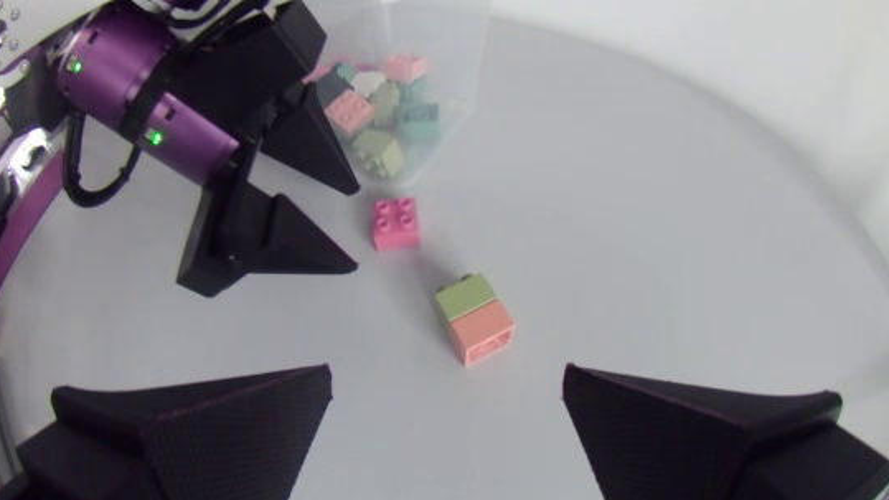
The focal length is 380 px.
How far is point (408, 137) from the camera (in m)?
0.264
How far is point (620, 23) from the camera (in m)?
0.409
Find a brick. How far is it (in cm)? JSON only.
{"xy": [395, 221], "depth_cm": 25.4}
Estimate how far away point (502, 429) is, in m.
0.204
